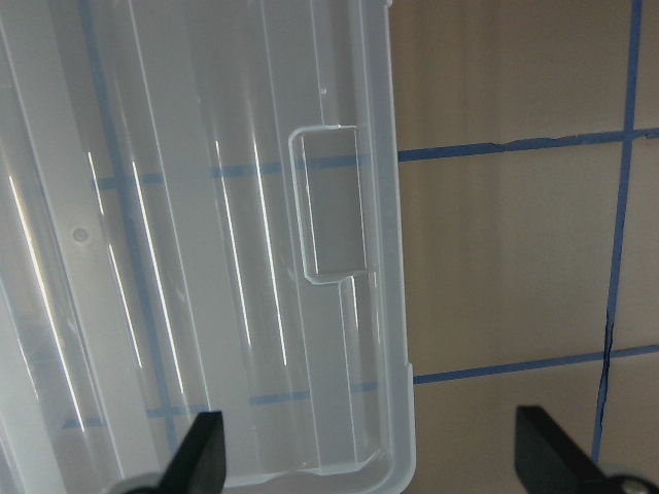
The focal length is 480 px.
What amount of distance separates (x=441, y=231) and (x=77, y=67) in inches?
13.85

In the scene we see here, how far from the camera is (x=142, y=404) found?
1.607 ft

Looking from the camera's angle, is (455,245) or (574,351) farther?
(574,351)

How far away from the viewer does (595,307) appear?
0.51 metres

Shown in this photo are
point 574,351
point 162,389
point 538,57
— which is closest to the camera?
point 538,57

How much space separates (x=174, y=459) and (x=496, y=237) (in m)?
0.42

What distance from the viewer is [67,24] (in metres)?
0.38

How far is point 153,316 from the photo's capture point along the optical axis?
1.521 ft

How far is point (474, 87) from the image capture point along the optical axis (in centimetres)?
43.3

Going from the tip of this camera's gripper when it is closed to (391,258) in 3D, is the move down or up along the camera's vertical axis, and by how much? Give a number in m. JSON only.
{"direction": "up", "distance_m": 0.051}

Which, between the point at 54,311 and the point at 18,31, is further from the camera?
the point at 54,311

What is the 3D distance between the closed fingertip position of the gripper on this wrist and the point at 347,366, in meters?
0.35

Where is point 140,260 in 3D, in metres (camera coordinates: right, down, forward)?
(-0.178, 0.013, 0.446)

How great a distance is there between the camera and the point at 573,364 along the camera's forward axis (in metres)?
0.53

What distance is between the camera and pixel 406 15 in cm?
41.0

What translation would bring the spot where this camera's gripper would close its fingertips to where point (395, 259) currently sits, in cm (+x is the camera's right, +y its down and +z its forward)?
(2.7, -5.0, 13.1)

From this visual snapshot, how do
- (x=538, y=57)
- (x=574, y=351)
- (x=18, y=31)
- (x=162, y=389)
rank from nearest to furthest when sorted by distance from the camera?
(x=18, y=31) < (x=538, y=57) < (x=162, y=389) < (x=574, y=351)

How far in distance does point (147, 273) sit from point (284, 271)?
0.13 meters

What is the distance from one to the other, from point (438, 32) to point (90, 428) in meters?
0.51

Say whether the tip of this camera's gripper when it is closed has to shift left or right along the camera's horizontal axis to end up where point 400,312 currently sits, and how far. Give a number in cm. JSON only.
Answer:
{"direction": "right", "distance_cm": 3.1}

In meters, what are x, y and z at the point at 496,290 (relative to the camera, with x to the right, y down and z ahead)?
(0.171, 0.045, 0.495)

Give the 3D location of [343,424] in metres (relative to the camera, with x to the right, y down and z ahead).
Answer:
(0.013, 0.194, 0.523)

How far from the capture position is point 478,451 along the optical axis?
1.817 ft

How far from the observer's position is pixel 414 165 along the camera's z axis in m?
0.45

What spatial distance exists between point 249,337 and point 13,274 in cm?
22.3

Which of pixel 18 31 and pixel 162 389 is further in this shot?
pixel 162 389

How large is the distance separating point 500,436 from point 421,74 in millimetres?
409
